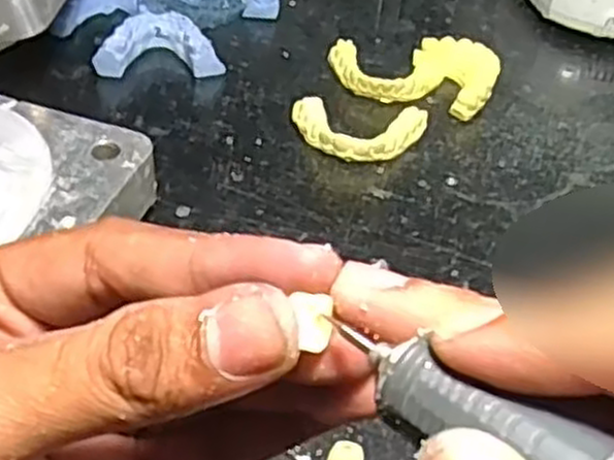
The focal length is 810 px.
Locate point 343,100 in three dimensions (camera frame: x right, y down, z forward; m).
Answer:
(0.018, -0.064, 0.395)

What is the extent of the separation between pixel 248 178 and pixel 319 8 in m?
0.152

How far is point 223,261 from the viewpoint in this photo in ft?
0.485

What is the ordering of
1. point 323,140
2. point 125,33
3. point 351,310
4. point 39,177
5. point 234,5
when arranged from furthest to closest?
point 234,5 → point 125,33 → point 323,140 → point 39,177 → point 351,310

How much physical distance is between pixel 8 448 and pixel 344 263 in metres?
0.066

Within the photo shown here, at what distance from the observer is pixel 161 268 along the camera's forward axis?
15.4cm

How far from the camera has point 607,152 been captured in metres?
0.377

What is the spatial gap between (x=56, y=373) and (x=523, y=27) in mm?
382

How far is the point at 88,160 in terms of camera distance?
298 mm

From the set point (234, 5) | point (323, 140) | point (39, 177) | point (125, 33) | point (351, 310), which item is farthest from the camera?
point (234, 5)

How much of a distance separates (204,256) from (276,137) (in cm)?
22.5

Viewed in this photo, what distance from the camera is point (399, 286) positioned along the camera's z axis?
14.6 centimetres

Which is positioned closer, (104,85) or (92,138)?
(92,138)

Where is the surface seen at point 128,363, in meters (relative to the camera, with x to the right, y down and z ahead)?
(-0.031, 0.023, 0.143)

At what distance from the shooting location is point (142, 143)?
0.997 ft

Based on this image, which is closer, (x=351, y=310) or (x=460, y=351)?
(x=460, y=351)

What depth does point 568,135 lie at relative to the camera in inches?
15.13

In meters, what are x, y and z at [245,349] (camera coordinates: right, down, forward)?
(-0.011, 0.020, 0.139)

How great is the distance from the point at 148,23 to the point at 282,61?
70mm

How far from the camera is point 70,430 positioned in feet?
0.470

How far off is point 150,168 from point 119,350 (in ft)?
0.553

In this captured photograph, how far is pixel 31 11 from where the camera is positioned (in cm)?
33.4
